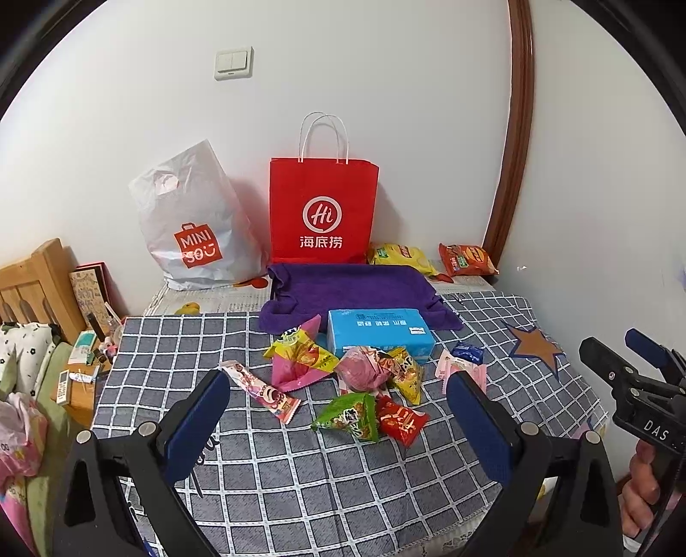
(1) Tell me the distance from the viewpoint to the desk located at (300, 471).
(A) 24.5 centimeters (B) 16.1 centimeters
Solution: A
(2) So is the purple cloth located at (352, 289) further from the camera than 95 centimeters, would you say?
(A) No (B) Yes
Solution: A
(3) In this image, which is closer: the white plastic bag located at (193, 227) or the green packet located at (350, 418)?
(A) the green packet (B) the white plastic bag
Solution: A
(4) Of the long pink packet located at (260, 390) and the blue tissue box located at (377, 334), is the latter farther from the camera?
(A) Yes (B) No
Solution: A
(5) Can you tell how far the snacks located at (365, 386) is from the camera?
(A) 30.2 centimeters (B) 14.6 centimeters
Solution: A
